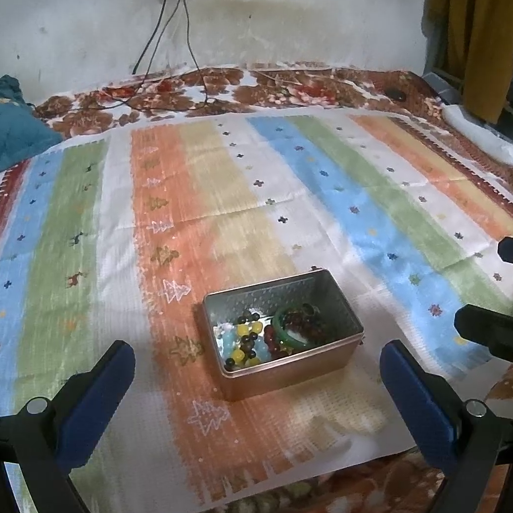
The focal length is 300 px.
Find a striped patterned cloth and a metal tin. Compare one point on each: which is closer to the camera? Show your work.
Striped patterned cloth: pixel (101, 240), depth ≈ 42.4 cm
Metal tin: pixel (315, 287), depth ≈ 33.9 cm
Comparison: 33.9 < 42.4
Closer to the camera: metal tin
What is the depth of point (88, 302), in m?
0.348
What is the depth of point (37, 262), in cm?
38.7
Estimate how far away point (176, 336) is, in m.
0.324
